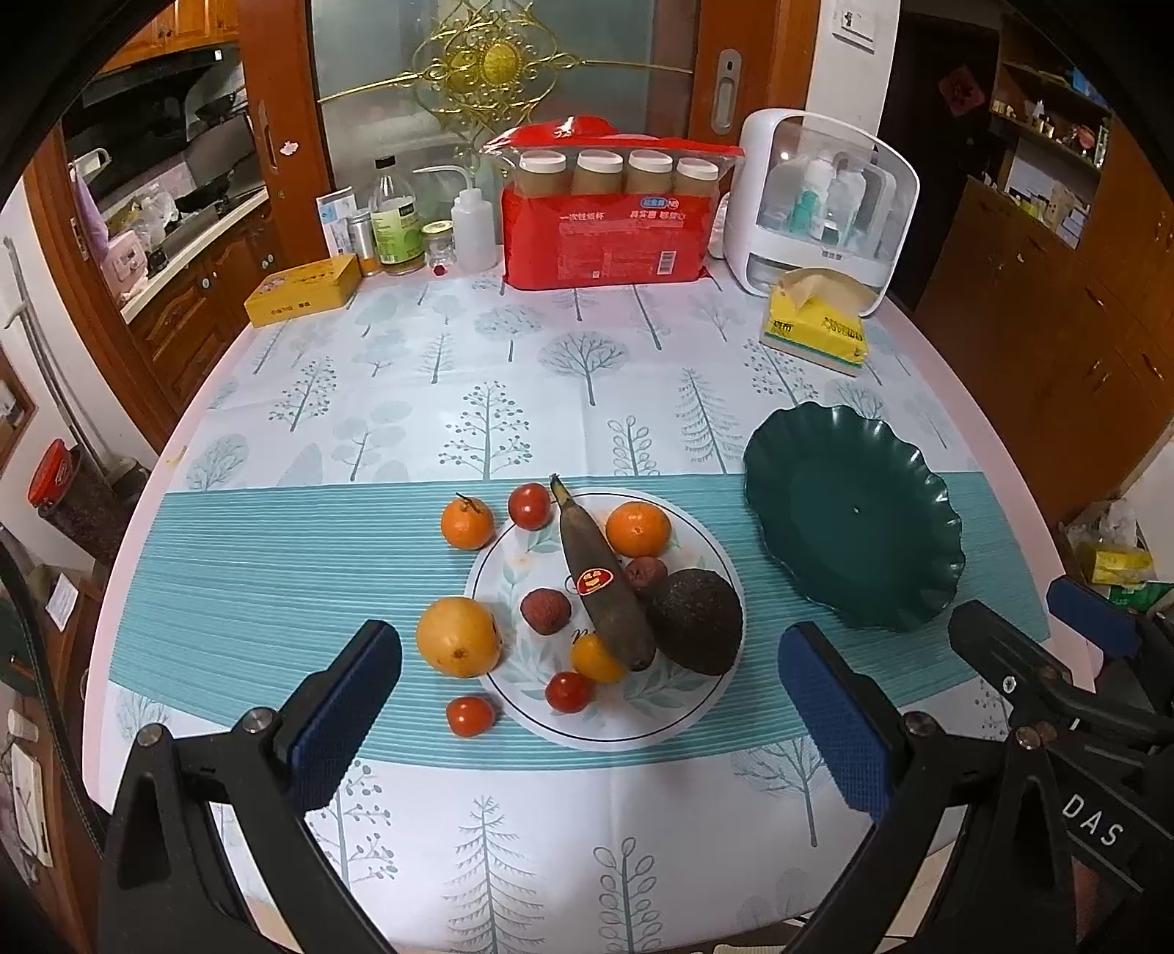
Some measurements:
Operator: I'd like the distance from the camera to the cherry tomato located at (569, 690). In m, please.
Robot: 0.257 m.
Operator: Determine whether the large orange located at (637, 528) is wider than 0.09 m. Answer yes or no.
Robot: No.
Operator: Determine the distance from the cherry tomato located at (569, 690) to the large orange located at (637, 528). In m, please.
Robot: 0.120 m.
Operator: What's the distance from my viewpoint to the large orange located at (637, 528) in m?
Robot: 0.312 m.
